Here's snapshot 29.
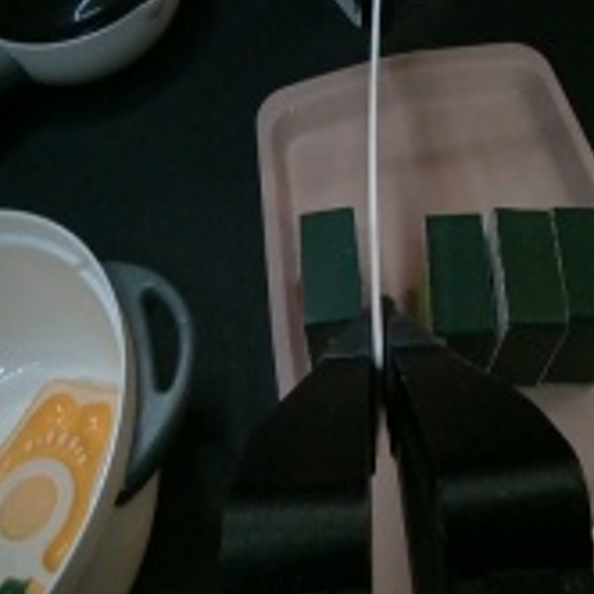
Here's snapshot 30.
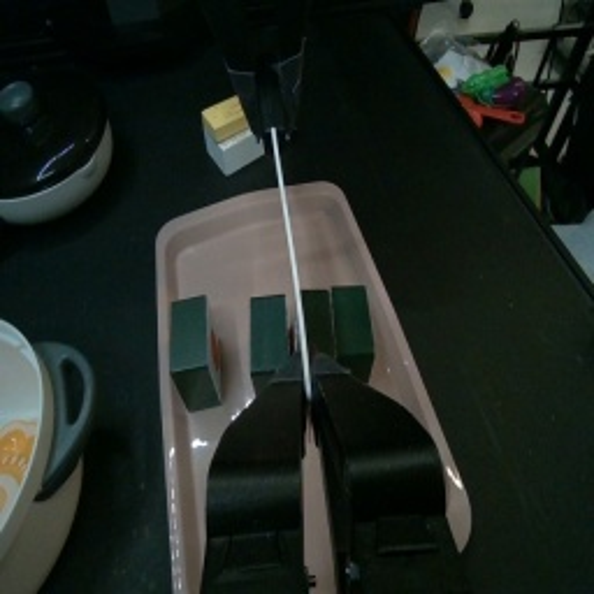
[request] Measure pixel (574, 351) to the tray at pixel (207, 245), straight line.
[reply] approximately 28.6 cm
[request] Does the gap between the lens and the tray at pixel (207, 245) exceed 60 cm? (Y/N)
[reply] N
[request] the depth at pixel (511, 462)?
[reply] approximately 22.3 cm
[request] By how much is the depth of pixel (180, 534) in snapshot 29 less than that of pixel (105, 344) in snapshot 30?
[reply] 4.2 cm
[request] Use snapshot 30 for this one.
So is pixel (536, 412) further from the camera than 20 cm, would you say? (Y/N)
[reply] Y
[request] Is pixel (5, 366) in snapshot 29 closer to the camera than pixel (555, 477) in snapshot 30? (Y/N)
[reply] N
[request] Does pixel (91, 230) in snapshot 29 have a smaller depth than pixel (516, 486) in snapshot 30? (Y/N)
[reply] N
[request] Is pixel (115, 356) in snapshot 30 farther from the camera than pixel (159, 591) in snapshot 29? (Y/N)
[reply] Y
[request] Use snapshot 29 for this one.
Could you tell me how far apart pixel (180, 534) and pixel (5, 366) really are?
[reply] approximately 9.6 cm
